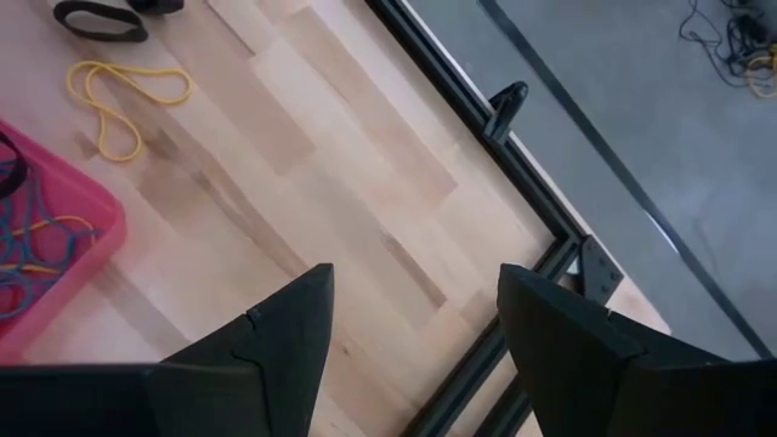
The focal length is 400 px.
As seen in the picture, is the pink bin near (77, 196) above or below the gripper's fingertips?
above
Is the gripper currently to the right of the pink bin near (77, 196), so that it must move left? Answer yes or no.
yes
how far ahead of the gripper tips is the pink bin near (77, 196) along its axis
about 171 millimetres
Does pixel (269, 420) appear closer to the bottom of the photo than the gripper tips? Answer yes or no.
yes
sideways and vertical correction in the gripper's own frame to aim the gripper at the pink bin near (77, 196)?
left by 232 millimetres, down by 28 millimetres
